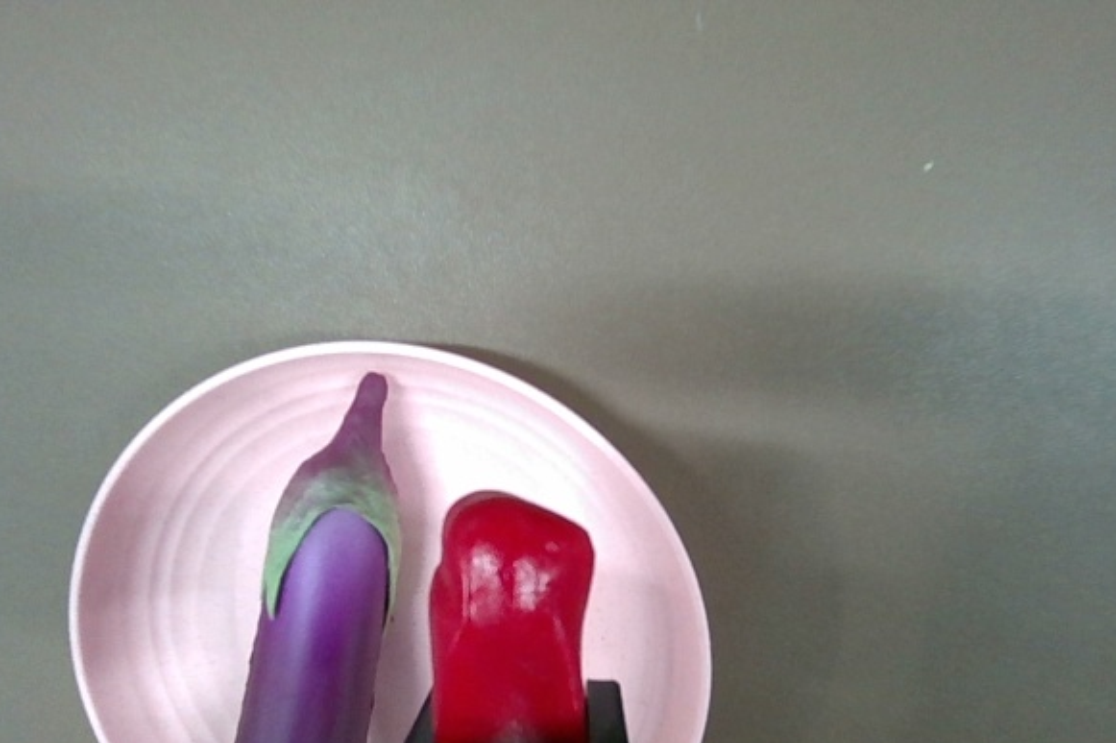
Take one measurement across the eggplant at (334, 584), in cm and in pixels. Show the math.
Physical span ≈ 3.5 cm
Endpoints: (264, 572), (391, 594)
Span in pixels = √((391 − 264)² + (594 − 572)²) = 129 px
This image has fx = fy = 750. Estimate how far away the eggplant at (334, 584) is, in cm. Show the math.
Distance = focal length × physical span ÷ span in pixels = 750 × 3.5 ÷ 129 = 20.3 cm
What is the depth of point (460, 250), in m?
0.22
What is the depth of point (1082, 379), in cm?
21.5
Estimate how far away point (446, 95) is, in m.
0.21
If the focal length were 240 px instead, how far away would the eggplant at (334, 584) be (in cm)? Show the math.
Distance = focal length × physical span ÷ span in pixels = 240 × 3.5 ÷ 129 = 6.5 cm
